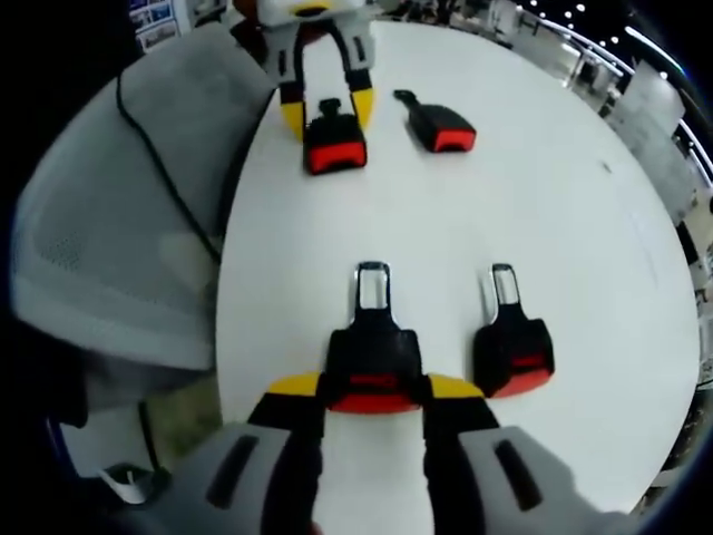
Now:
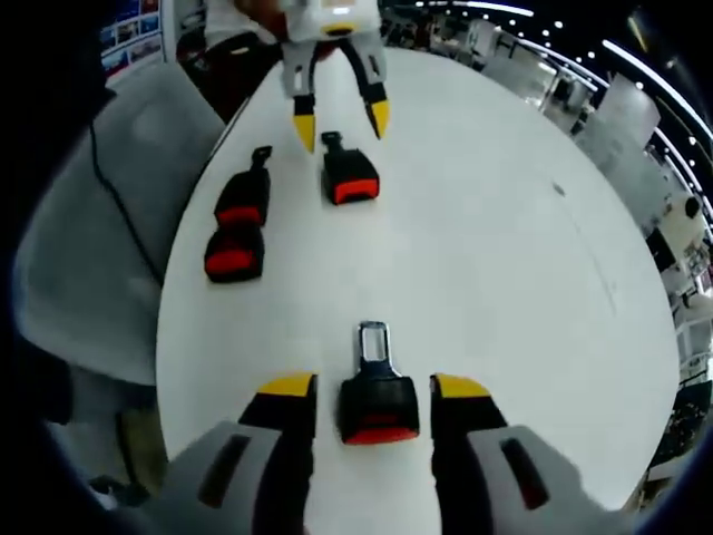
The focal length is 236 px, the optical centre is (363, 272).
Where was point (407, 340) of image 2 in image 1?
[523, 290]
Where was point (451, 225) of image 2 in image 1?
[537, 186]
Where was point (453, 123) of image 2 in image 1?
[509, 95]
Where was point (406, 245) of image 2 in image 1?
[505, 199]
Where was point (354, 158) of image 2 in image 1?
[445, 112]
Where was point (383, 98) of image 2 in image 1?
moved
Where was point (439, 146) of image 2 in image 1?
[505, 114]
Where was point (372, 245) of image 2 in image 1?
[477, 195]
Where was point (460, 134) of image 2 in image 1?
[518, 106]
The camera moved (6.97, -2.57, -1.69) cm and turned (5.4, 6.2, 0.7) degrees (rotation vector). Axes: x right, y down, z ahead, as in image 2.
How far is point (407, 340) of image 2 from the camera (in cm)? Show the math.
In image 1: (523, 290)
Lens distortion: too large to triangulate
Estimated depth ~ 17.4 cm
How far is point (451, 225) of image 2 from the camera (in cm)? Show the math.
In image 1: (537, 186)
Lens distortion: too large to triangulate
Estimated depth ~ 23.4 cm
